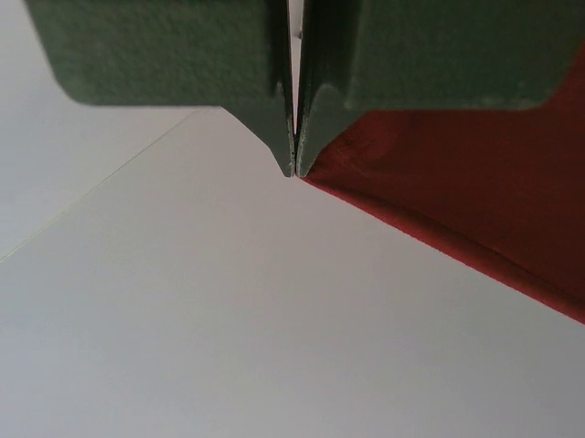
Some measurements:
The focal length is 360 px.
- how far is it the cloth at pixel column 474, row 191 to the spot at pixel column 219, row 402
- 11.7 inches
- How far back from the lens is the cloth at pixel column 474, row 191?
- 6.4 inches
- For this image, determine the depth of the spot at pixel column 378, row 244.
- 18.3 inches
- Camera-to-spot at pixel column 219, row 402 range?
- 13.3 inches
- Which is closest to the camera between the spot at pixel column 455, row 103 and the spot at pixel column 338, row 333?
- the spot at pixel column 455, row 103
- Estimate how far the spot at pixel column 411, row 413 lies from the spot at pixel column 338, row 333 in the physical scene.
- 4.1 inches
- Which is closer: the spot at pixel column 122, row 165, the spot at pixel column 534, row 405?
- the spot at pixel column 534, row 405
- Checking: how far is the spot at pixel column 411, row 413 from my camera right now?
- 13.9 inches
